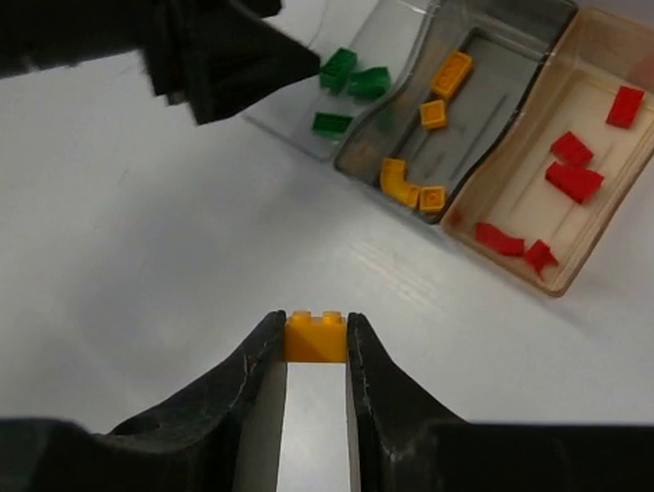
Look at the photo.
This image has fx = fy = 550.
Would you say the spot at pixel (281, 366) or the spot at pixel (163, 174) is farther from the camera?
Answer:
spot at pixel (163, 174)
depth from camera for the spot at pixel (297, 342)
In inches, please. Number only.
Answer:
4.6
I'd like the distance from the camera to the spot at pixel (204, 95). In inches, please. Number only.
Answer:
11.5
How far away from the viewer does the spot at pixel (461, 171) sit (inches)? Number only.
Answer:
15.4
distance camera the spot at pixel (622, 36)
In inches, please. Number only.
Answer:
12.7
